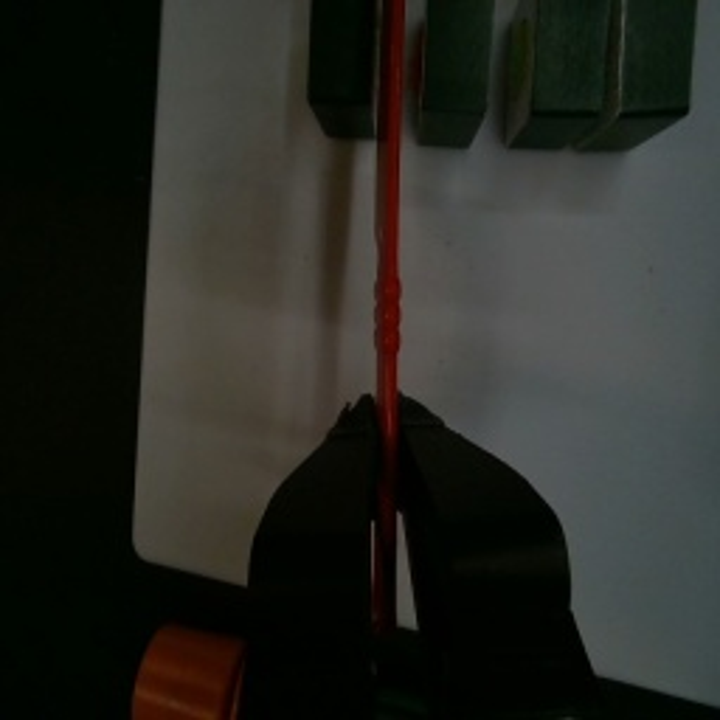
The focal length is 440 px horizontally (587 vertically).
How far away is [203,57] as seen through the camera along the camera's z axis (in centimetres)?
18.2

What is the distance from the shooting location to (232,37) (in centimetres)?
18.0

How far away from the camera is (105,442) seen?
202mm

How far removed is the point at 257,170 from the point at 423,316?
0.273 feet

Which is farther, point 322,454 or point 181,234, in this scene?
point 181,234

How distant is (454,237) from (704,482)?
0.126 metres

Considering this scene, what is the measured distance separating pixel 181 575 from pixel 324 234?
0.443ft

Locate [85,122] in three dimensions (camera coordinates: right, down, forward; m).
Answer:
(-0.121, -0.078, 0.190)

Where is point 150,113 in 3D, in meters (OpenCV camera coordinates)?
(-0.091, -0.079, 0.187)

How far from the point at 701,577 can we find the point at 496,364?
108 mm

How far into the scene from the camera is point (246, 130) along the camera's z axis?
18.3 centimetres

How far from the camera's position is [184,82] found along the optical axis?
18.4cm

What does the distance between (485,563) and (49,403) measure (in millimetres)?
213

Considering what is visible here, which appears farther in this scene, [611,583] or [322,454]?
[611,583]

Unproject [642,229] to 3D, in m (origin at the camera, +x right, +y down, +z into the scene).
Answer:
(0.110, -0.039, 0.171)

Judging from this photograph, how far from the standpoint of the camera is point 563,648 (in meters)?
0.068

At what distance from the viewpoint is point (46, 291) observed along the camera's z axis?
19.9 cm

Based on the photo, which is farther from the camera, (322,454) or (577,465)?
(577,465)

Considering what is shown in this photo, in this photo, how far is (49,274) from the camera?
0.198 m

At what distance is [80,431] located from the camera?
0.666 feet
